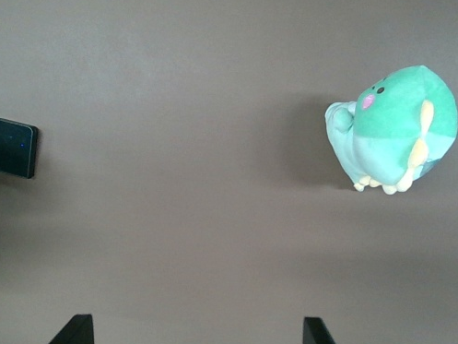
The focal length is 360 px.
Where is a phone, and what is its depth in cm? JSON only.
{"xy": [13, 148], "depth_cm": 56.5}
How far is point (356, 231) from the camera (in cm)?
56.3
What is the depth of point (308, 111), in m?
0.533
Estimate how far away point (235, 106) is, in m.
0.540
